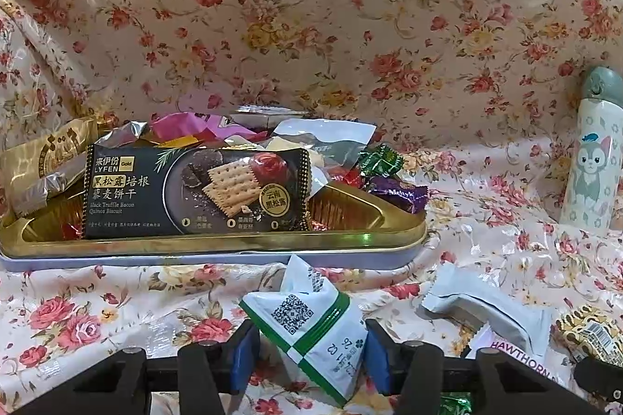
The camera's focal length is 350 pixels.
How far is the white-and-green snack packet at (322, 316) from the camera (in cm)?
13.5
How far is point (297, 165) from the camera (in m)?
0.204
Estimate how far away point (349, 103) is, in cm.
32.7
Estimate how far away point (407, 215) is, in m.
0.207
